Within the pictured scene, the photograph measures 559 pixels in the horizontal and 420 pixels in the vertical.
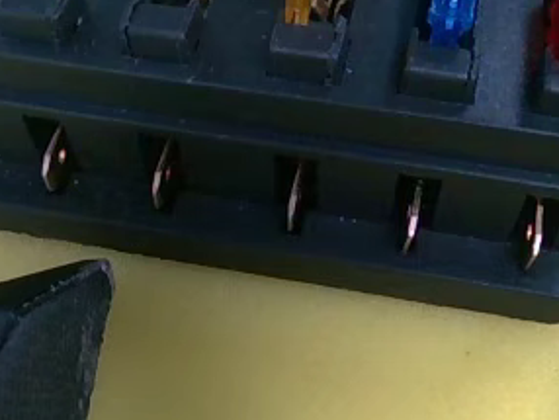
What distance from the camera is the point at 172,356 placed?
102 mm

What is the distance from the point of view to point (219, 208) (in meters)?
0.103

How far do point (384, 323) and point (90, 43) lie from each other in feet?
0.170

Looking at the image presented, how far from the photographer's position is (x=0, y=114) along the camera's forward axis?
0.322 feet

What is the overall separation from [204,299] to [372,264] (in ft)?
0.079

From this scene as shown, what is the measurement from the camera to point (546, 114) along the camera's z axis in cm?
8.5

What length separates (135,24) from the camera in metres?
0.090

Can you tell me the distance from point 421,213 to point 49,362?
48 millimetres

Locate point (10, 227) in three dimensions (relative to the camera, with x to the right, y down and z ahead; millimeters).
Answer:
(-38, 2, 110)

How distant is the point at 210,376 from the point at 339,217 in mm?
27

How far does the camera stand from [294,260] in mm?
101

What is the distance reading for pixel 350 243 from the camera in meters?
0.100

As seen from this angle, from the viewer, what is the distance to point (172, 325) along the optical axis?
104mm

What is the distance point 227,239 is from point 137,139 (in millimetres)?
17

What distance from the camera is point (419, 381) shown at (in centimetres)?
9.9

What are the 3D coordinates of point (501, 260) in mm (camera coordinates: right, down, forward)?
(28, 6, 98)

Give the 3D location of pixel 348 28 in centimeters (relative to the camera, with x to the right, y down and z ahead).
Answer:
(0.8, -2.2, 9.1)
